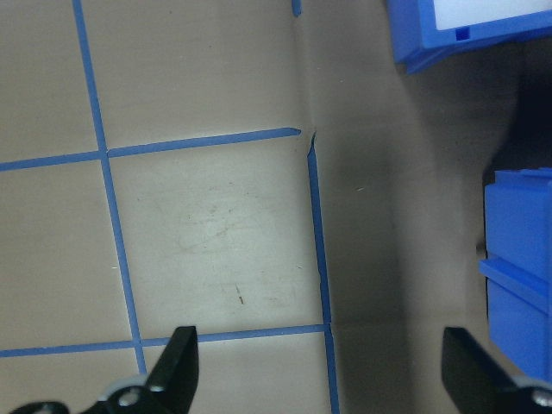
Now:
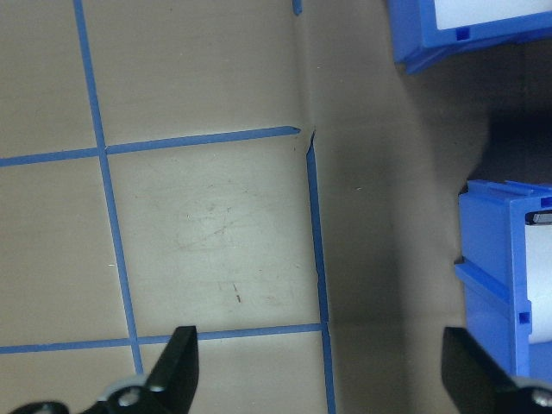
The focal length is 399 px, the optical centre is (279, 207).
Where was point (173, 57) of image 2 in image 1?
[174, 60]
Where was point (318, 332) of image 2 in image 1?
[321, 333]
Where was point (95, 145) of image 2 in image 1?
[96, 148]
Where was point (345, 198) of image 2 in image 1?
[346, 199]
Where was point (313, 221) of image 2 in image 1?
[315, 222]
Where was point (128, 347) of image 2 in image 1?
[132, 349]
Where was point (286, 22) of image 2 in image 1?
[286, 24]
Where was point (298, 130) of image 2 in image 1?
[299, 131]
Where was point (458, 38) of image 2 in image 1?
[458, 38]
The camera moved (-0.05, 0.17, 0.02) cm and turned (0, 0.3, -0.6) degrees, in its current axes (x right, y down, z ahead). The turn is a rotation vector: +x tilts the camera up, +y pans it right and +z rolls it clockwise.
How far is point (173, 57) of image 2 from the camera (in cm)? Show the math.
Same point in image 1: (174, 60)
Lens distortion: small
With the camera's turn undone = (174, 60) rotated by (0, -0.3, 0.6) degrees = (173, 59)
Shift in y = 59 - 57 = 2 px, too small to triangulate
Estimated depth ≈ 44.4 cm
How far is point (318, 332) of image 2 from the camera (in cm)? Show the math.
Same point in image 1: (321, 333)
Lens distortion: small
With the camera's turn undone = (321, 333) rotated by (0, -0.3, 0.6) degrees = (318, 333)
Shift in y = 333 - 332 = 1 px, too small to triangulate
Estimated depth ≈ 48.8 cm
